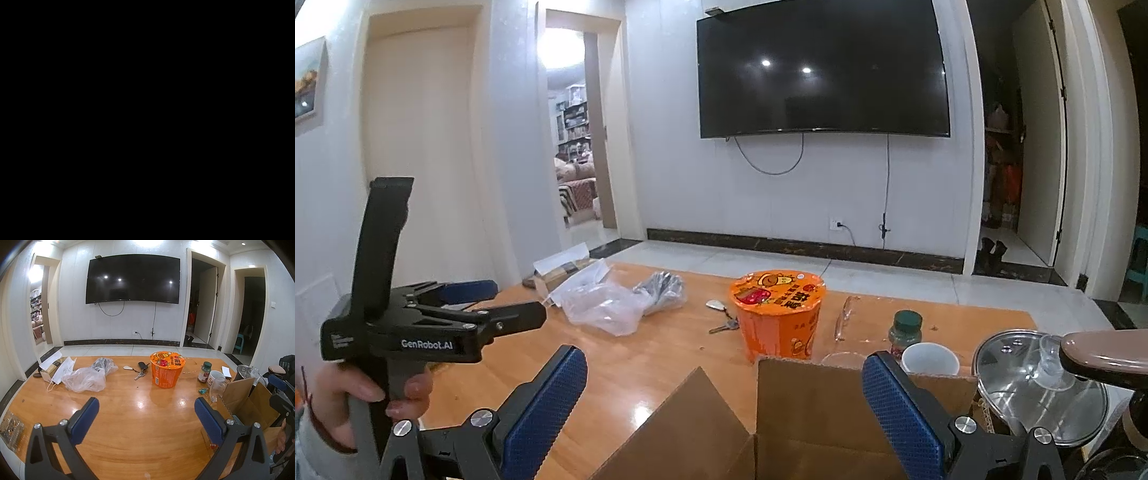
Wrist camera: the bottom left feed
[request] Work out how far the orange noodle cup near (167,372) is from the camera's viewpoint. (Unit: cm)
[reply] 39.6 cm
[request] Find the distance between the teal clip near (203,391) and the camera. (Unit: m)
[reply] 0.420 m
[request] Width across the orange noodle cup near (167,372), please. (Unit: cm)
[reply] 11.8 cm
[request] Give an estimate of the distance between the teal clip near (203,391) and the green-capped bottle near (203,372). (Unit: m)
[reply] 0.087 m
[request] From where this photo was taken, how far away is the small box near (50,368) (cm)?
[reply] 39.0 cm
